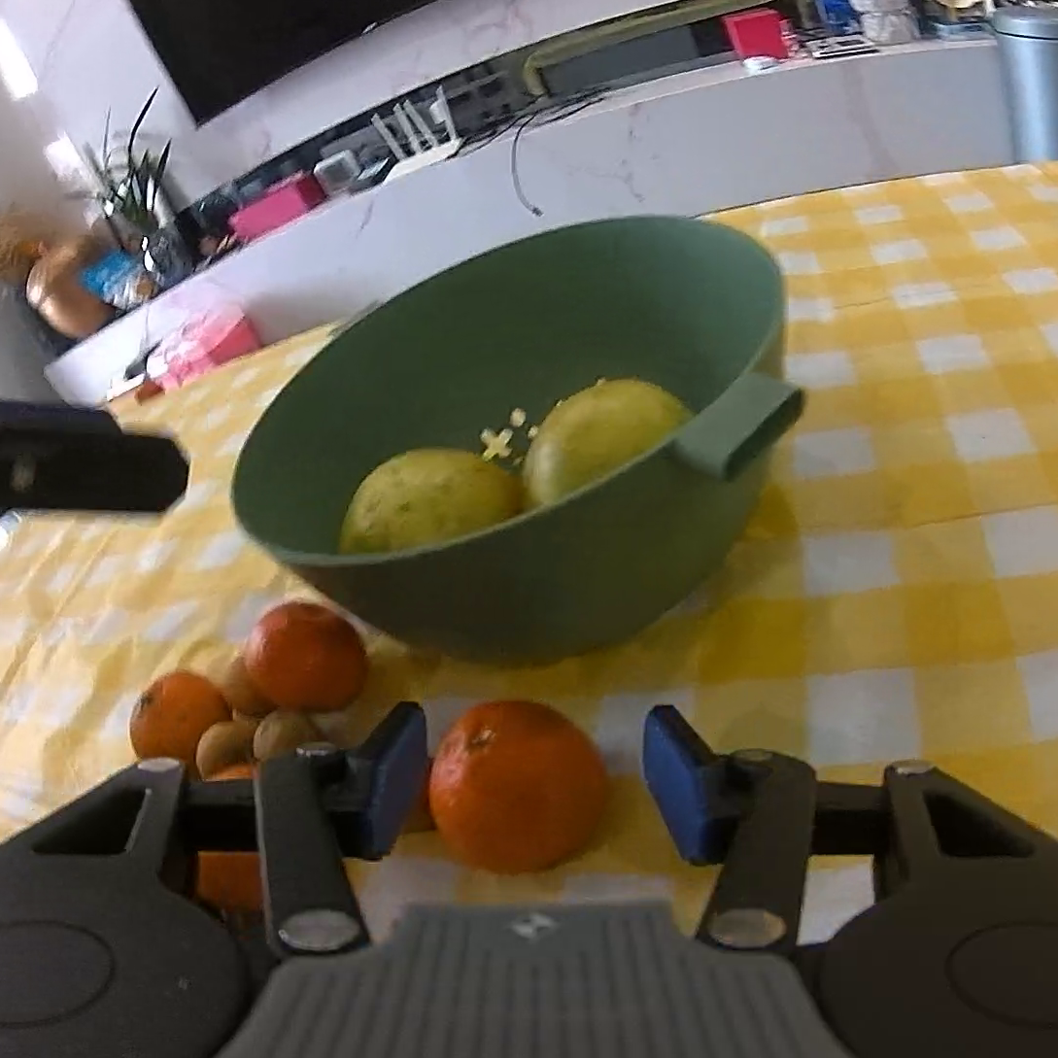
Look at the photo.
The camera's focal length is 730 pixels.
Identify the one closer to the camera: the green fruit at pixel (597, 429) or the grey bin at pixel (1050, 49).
the green fruit
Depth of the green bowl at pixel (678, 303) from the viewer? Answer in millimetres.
271 millimetres
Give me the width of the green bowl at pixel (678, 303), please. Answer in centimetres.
13.9 centimetres
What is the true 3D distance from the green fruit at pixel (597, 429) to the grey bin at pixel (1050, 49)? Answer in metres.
1.438 metres
